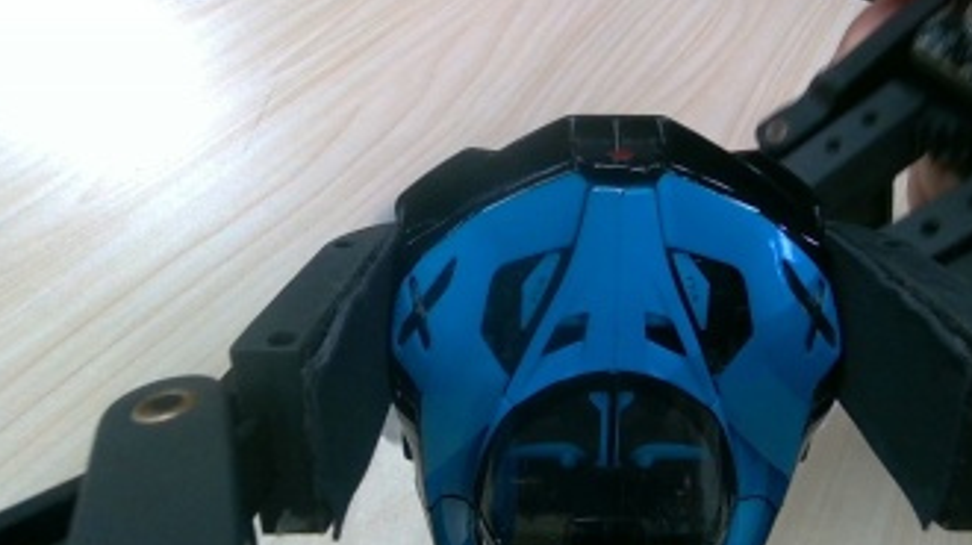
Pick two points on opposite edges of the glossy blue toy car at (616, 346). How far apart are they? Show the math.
Physical size ≈ 5.8 cm
Opposite edges: (393, 346), (837, 346)
Size in pixels = 837 − 393 = 444 px
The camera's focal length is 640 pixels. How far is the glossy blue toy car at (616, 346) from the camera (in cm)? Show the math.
Distance = focal length × physical size ÷ size in pixels = 640 × 5.8 ÷ 444 = 8.4 cm
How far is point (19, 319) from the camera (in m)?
0.22
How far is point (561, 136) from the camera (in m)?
0.08
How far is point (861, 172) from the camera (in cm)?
14.4
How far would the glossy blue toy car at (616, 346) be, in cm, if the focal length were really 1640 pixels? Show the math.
Distance = focal length × physical size ÷ size in pixels = 1640 × 5.8 ÷ 444 = 21.4 cm
